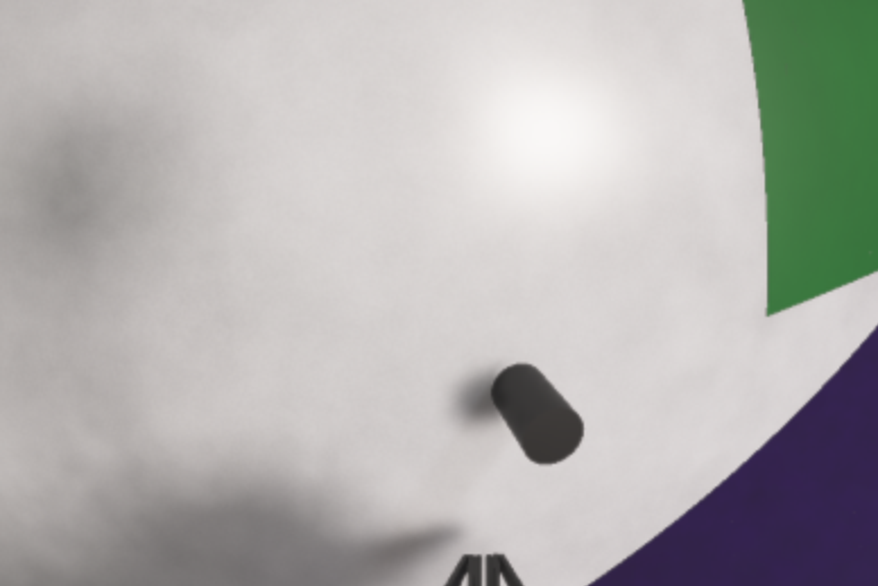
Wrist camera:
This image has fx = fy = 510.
> up or down in the picture so the gripper points at the cap
up
> Would you say the cap is left or right of the gripper?
right
> Tell me the horizontal and vertical moves to align the end effector with the point at column 786, row 406. Round it.
right by 5 inches, up by 1 inch
> The cap — depth? Round it.
5 inches
> How far ahead along the tool axis is the point at column 786, row 406 from the TCP? Round it.
2 inches
> Compute the x-y correction (gripper frame, no approach) needed to point the gripper at the point at column 641, row 437. Round it.
right by 2 inches, up by 1 inch
